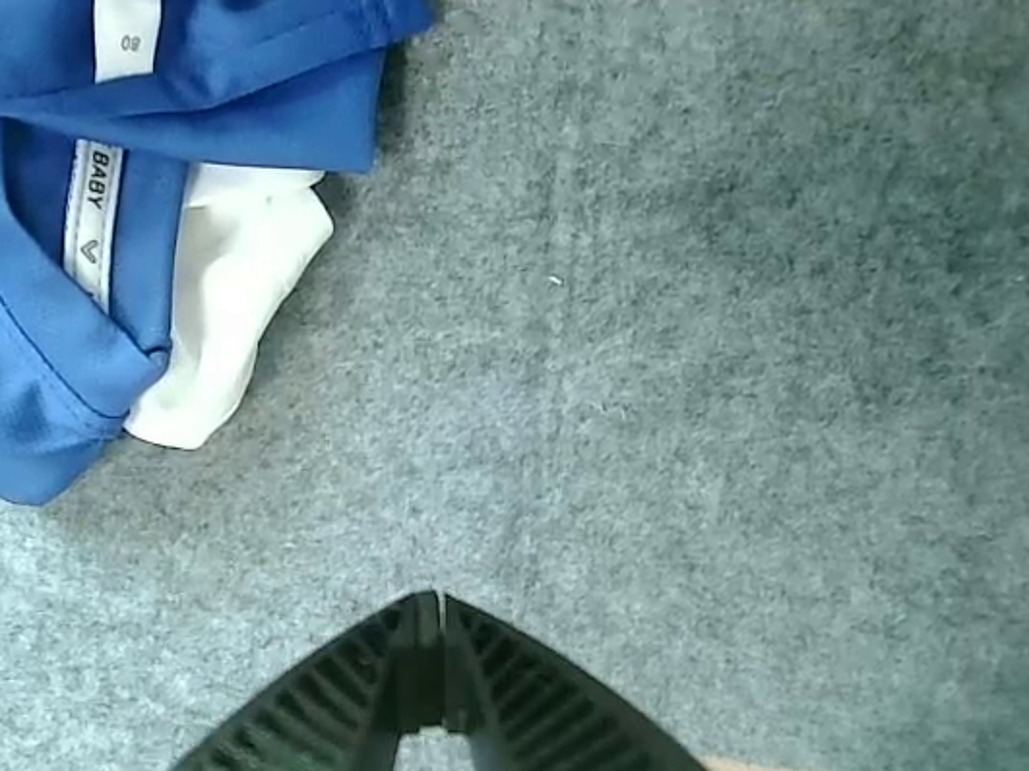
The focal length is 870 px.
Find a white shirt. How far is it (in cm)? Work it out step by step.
Location: (233, 289)
Endpoints: (195, 448), (271, 171)
Apparent size = √((271 - 195)² + (448 - 171)²) = 287 px
Real size ≈ 7.5 cm
Distance from the camera = focal length · real size / apparent size = 870 · 7.5 / 287 = 22.7 cm
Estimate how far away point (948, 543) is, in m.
0.227
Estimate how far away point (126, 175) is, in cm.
20.6
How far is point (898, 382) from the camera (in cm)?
22.2
